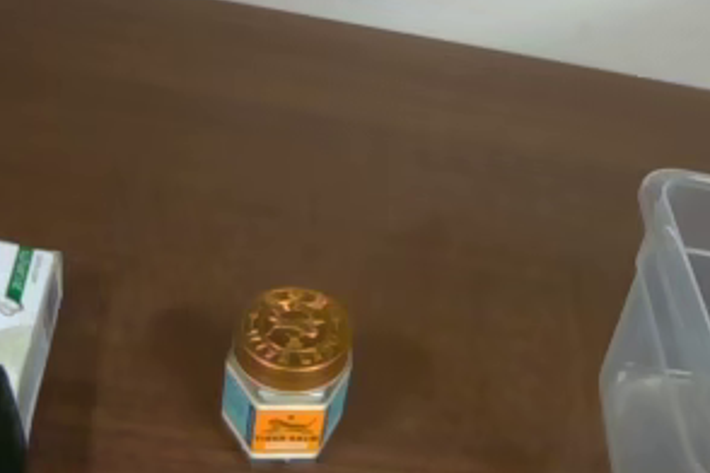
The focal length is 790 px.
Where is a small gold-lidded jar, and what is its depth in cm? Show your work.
Location: (291, 353)
Edges: (276, 458), (297, 288)
Size in pixels = sqrt((297 - 276)^2 + (458 - 288)^2) = 171 px
Real size ≈ 5.9 cm
Distance = focal length * real size / size in pixels = 790 * 5.9 / 171 = 27.3 cm
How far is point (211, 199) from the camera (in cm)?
39.9
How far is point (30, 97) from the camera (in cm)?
44.8
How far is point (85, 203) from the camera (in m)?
0.377
